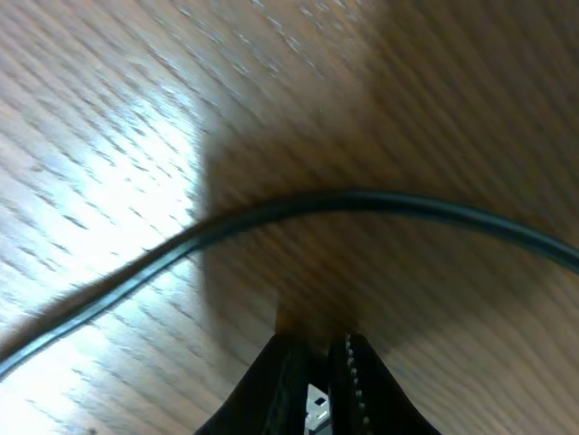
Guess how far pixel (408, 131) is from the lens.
Approximately 8 centimetres
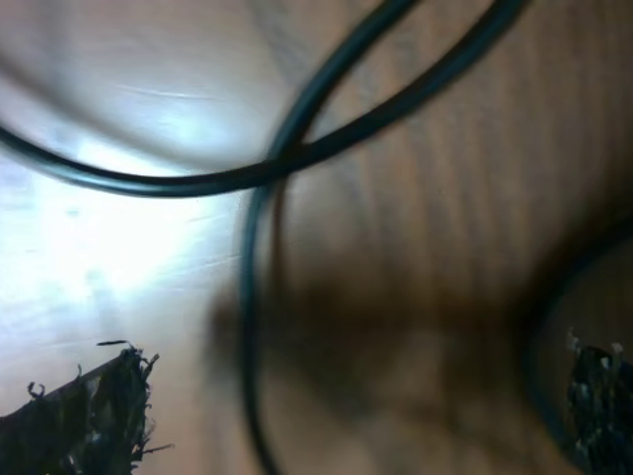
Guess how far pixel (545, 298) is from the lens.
Approximately 11 centimetres
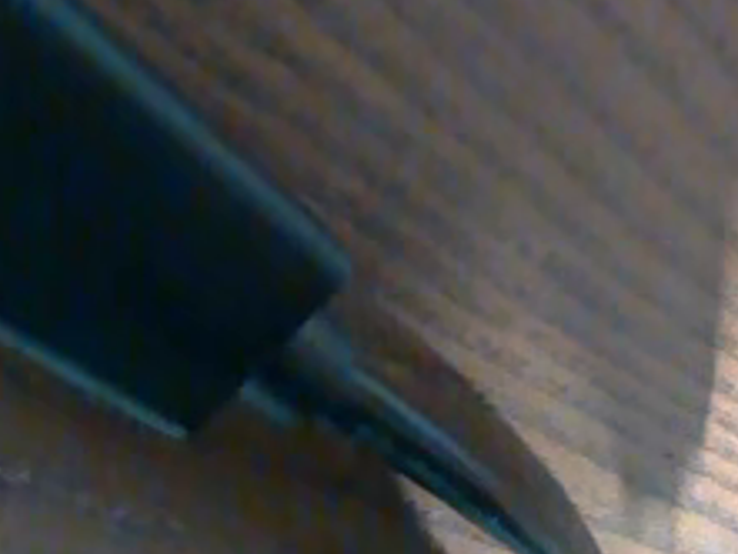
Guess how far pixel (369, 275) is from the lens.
Approximately 7 centimetres
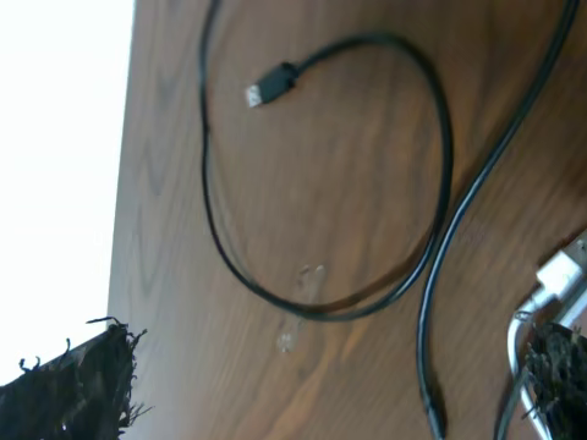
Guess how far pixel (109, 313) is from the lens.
Approximately 60 centimetres
